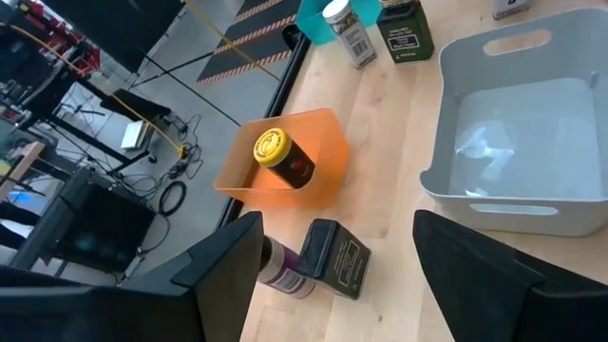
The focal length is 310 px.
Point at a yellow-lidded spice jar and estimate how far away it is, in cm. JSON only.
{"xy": [279, 155], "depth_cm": 35.5}
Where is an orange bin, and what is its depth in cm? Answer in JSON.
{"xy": [245, 180], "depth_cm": 50.8}
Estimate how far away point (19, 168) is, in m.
1.799
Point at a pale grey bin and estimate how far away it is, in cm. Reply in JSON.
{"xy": [514, 179], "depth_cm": 30.2}
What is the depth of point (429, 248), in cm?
9.3
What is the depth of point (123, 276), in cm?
214.3
